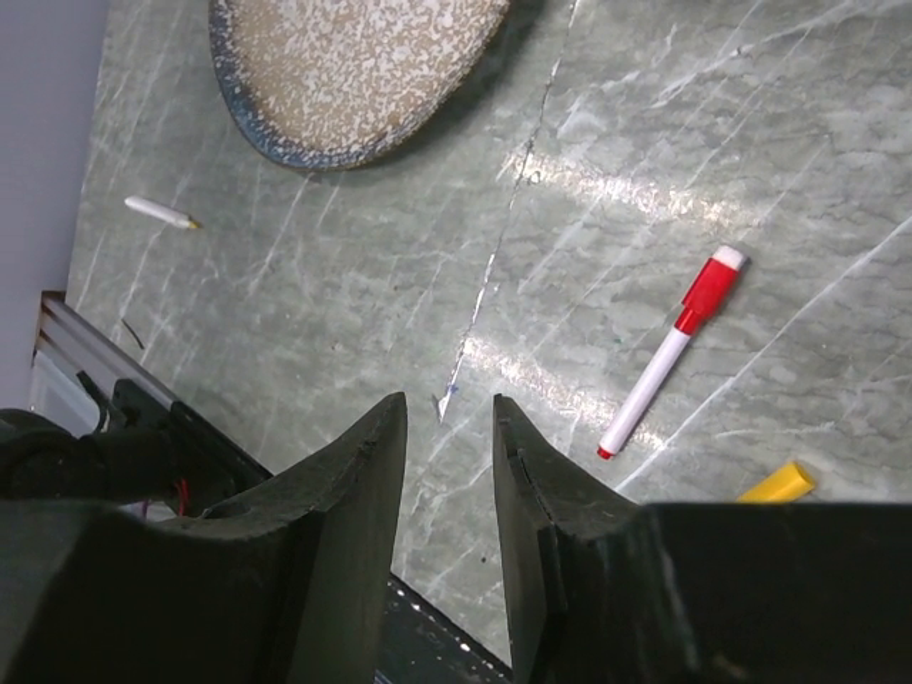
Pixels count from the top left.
Which way should the end effector shift to line up with the yellow cap seen at (774,486), left or right? Answer: right
How far in the gripper's pointing direction does the yellow cap seen at (774,486) lie beyond the fingertips? Report lengths in cm. Answer: 2.0 cm
What's the remaining forward stroke to the red-ended pen seen at (667,354)? Report lengths in cm. Answer: 7.5 cm
how far left or right do the fingers have to go to be in line with the red-ended pen seen at (667,354)
Report lengths in cm. Answer: right 9.4 cm
